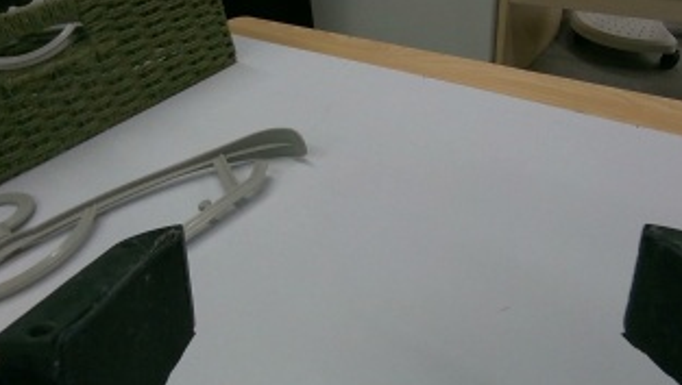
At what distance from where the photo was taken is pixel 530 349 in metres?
0.233

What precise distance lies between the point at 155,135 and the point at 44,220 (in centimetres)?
12.3

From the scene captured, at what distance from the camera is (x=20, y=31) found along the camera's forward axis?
0.402 metres

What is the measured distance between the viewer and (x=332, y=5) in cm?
178.6

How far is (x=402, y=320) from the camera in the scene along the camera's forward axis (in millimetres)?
258

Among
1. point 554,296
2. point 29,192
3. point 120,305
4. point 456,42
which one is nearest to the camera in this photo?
point 120,305

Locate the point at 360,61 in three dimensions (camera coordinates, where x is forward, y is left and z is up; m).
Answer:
(0.565, -0.024, 0.154)

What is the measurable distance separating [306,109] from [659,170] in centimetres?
29.8

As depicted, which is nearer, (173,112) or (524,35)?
(173,112)

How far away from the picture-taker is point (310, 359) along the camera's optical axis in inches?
9.71

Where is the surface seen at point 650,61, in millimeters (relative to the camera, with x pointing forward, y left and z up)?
(1650, -1107, 468)

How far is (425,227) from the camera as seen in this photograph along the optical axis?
31.3cm

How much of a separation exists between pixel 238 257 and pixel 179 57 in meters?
0.288

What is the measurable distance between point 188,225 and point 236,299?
0.247ft

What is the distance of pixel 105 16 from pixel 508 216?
1.294 feet

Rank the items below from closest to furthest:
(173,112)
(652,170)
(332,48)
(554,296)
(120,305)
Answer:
(120,305) → (554,296) → (652,170) → (173,112) → (332,48)

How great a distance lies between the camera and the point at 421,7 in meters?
1.571

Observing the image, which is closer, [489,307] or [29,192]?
[489,307]

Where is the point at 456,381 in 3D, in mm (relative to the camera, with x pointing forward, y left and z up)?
(225, -57, -93)

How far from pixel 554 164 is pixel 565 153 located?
1.7 cm

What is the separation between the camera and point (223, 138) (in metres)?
0.438

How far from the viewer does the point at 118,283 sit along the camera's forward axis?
69mm

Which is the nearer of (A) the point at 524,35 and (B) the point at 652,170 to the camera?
(B) the point at 652,170
